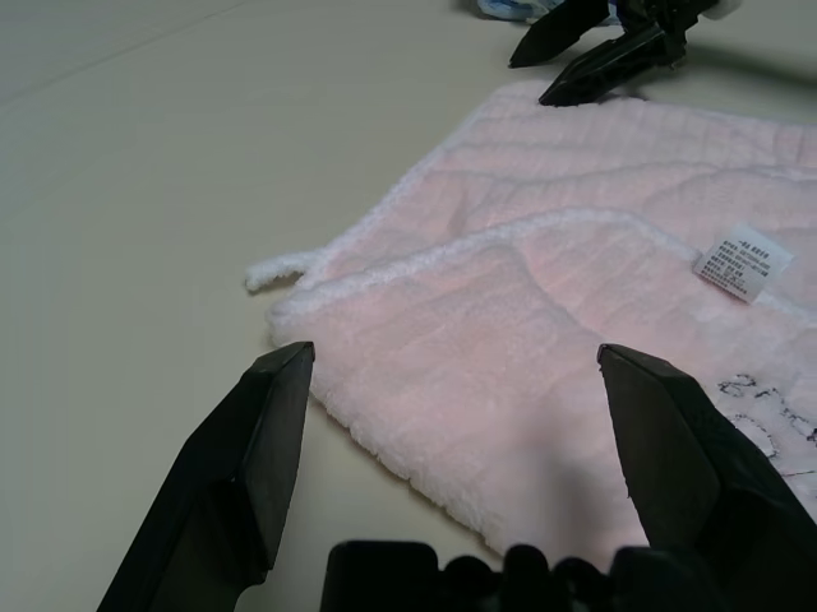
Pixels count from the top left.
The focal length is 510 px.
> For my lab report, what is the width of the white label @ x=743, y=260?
Around 2.8 centimeters, I'd say.
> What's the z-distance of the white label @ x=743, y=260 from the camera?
Maybe 21.7 centimeters.
